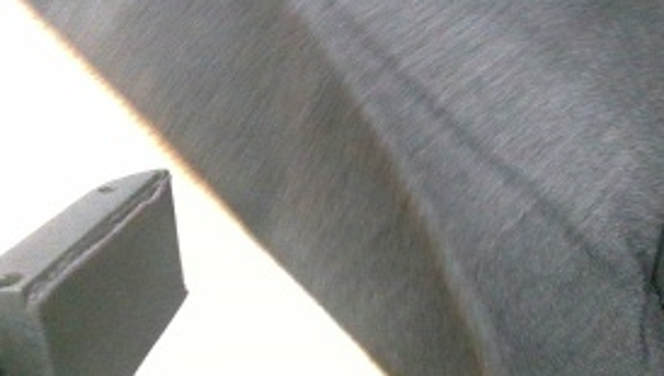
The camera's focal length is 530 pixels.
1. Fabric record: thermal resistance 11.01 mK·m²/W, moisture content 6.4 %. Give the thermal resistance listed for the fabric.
The fabric's listed thermal resistance is 11.01 mK·m²/W.
2. Determine whether point <386, 171> or the cloth located at <602, 57> is closer to the camera.
point <386, 171>
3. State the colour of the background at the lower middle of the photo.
The background there is a bright, nearly pure white.
4. Distance of point <645, 367> from the lens? [centimeters] Just the number.
9
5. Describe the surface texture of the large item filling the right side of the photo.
fine, slightly streaky weave
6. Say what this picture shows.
A blurry close-up shows dark grey fabric with folds or seams running diagonally, beside a grey gripper finger against a bright white background.
